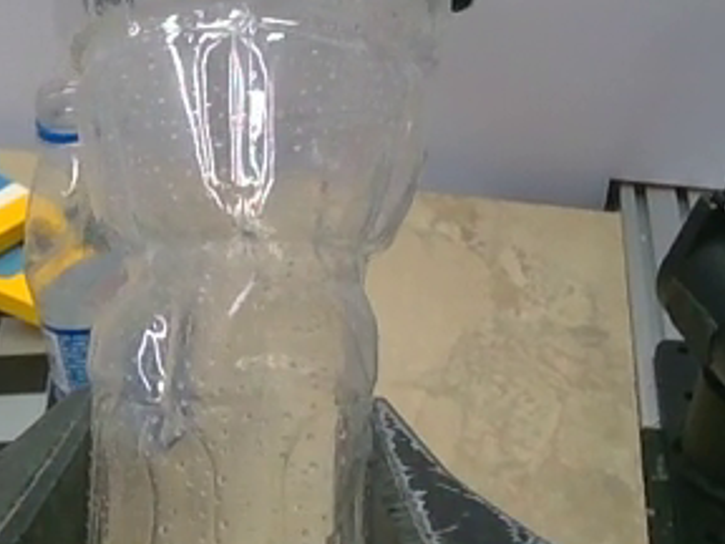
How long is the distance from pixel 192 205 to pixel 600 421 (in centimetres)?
48.2

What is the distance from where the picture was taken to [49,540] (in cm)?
11.2

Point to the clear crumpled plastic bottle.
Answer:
[247,283]

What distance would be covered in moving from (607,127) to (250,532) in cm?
67.5

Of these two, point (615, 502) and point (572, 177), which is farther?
point (572, 177)

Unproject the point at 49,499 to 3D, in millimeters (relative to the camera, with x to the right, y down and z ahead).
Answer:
(-36, 26, 111)

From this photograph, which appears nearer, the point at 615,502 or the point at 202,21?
the point at 202,21

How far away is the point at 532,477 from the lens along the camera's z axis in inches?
20.37

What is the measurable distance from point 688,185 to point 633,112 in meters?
0.074

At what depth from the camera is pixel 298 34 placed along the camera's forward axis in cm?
10.7

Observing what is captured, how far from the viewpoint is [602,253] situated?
0.695 meters

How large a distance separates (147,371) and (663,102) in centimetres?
67.3

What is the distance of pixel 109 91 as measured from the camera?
108 mm

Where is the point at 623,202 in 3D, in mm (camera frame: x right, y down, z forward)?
(193, -52, 748)

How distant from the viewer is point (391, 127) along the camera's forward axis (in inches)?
4.56

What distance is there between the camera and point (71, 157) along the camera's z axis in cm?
35.2

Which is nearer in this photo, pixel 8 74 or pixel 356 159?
pixel 356 159

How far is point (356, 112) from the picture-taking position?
111 millimetres
